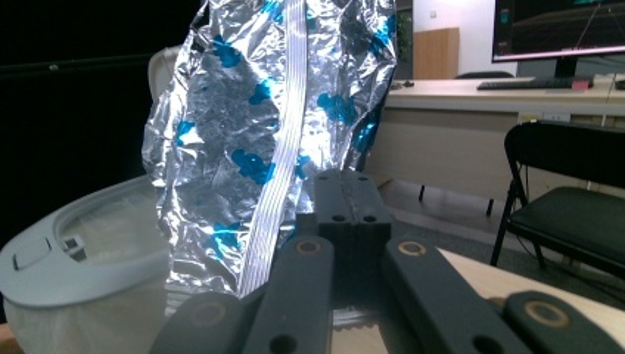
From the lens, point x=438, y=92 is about 165.7 cm away.
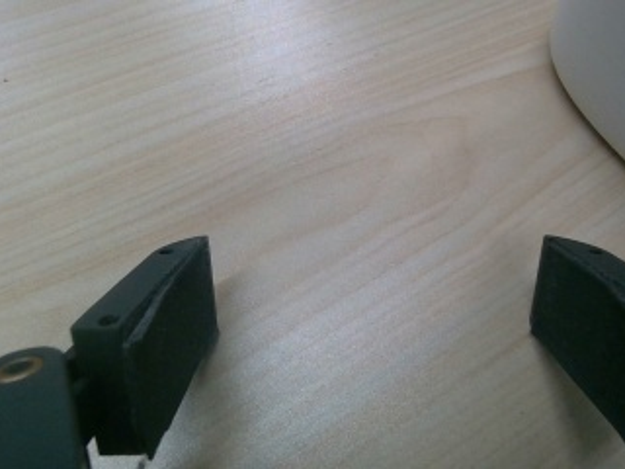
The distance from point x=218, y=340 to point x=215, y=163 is 6.0 cm.
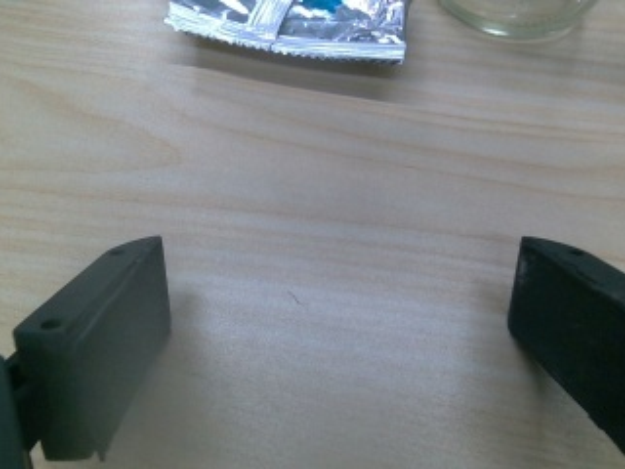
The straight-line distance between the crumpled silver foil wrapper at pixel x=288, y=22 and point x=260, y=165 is 5.3 cm.
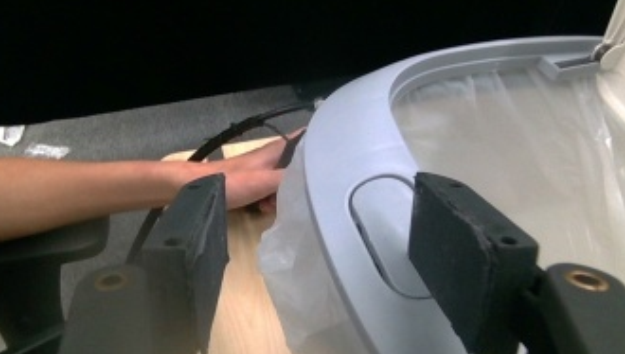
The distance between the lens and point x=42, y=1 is 100.1 cm.
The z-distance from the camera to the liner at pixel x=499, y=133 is 22.8 cm.
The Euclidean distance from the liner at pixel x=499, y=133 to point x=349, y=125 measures 11.6 cm.
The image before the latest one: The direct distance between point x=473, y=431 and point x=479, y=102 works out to 10.0 cm.
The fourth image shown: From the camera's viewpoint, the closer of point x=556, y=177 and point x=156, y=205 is point x=556, y=177.
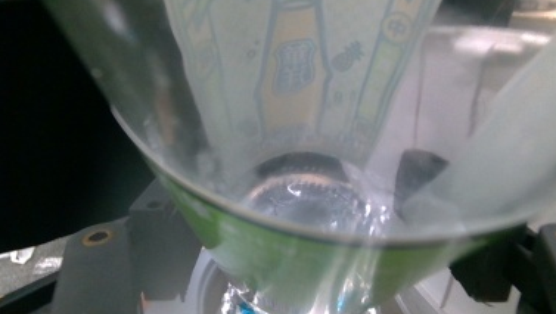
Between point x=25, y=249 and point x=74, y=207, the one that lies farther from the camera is point x=25, y=249.
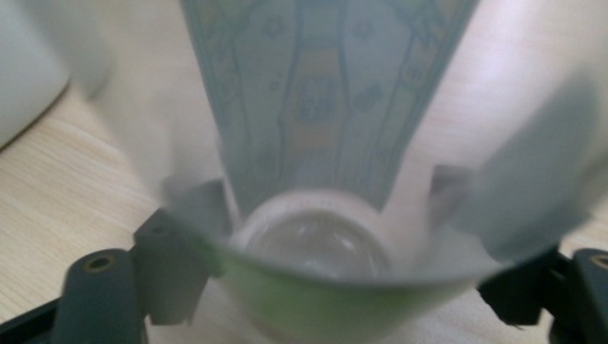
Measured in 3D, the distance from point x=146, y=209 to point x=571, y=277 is 14.5 cm.
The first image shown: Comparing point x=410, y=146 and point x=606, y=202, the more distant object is point x=410, y=146.
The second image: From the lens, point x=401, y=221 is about 13.4 cm away.
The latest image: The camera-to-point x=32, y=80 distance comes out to 15.6 cm.
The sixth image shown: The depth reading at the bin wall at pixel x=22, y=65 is 15.0 cm.
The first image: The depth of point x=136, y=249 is 34.8 cm.
